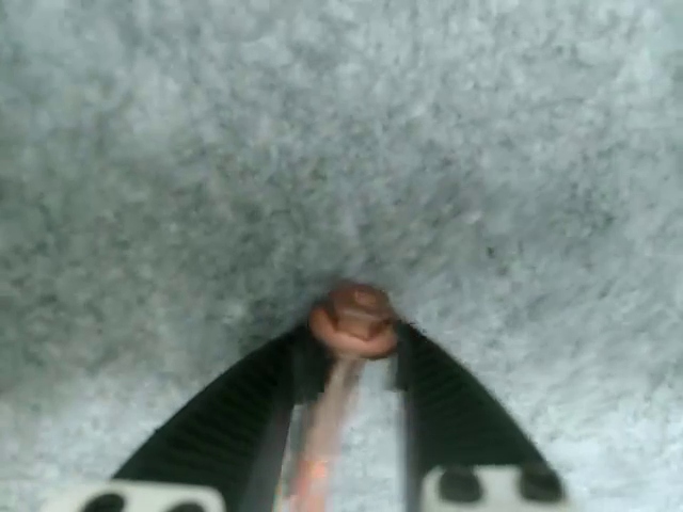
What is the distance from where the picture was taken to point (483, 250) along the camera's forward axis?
0.12 meters

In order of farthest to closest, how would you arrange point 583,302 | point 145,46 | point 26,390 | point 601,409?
point 601,409, point 583,302, point 26,390, point 145,46

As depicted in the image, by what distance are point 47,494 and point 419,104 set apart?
12.8cm

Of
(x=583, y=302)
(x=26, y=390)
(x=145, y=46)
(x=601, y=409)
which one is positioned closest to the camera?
(x=145, y=46)

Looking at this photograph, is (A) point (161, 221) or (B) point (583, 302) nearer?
(A) point (161, 221)

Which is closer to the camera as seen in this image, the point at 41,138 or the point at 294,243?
the point at 41,138

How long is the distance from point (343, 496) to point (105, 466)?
6.8 cm

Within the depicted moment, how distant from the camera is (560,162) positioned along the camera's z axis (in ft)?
0.38

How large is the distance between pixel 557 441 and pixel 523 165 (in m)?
0.10

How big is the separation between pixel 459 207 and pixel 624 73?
0.156 ft

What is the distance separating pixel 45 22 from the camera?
7.9cm

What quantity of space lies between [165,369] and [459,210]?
0.08 metres

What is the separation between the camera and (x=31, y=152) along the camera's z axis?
0.09 m

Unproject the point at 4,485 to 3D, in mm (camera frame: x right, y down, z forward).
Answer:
(-80, 55, 115)

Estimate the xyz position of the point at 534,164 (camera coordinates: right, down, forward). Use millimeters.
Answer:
(46, -22, 114)

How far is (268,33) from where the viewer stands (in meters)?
0.09

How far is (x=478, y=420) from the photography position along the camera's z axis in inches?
3.59

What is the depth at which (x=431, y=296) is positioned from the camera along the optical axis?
0.402 feet

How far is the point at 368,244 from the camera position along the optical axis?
0.11m

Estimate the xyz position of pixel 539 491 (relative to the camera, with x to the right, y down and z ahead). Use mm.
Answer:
(31, 36, 75)

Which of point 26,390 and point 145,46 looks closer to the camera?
point 145,46

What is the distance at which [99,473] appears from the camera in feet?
0.39

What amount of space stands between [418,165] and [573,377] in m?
0.09
